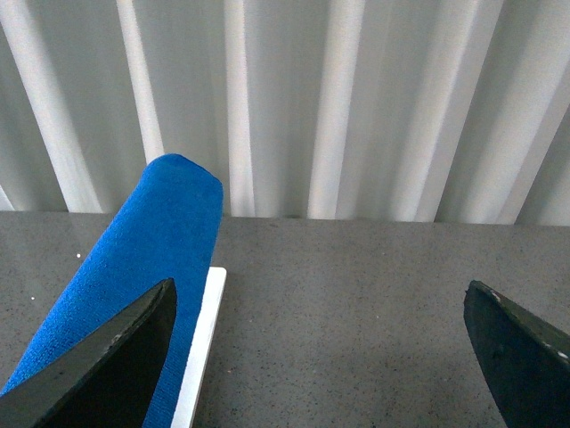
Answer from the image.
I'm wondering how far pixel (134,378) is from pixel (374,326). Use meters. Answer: 0.407 meters
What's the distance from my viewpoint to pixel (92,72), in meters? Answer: 0.549 meters
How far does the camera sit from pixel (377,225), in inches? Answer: 26.1 inches
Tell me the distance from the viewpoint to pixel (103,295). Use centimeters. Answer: 25.2 centimeters
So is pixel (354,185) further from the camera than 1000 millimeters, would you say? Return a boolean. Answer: false
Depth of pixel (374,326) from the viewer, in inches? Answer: 17.5 inches
